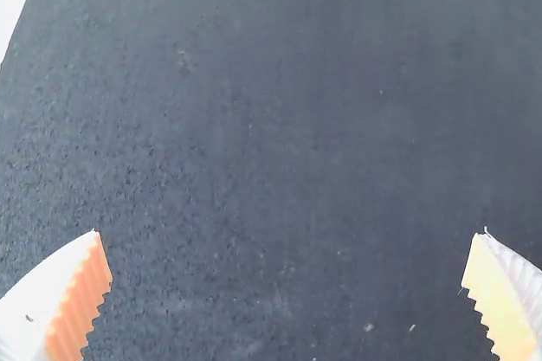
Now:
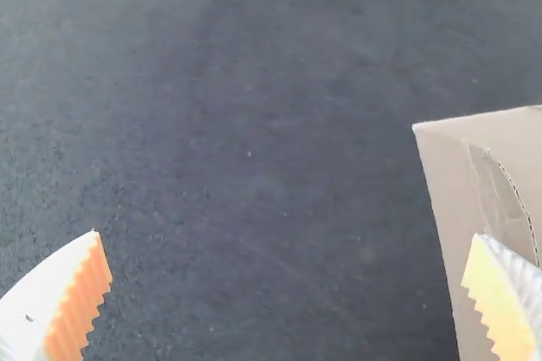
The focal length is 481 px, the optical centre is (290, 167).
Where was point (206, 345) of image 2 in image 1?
[332, 268]
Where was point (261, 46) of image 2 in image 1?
[388, 5]
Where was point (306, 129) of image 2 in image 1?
[431, 80]
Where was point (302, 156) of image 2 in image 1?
[429, 102]
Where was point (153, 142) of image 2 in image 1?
[288, 73]
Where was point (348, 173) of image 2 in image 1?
[468, 123]
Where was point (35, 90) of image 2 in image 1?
[159, 15]
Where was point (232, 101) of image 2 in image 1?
[364, 47]
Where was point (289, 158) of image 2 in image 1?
[417, 103]
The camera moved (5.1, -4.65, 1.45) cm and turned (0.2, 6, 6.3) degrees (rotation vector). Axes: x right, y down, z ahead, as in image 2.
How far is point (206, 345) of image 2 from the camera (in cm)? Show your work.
In image 1: (332, 268)
Lens distortion: too large to triangulate
Estimated depth ≈ 25.9 cm
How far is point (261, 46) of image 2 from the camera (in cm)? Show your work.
In image 1: (388, 5)
Lens distortion: too large to triangulate
Estimated depth ≈ 36.9 cm
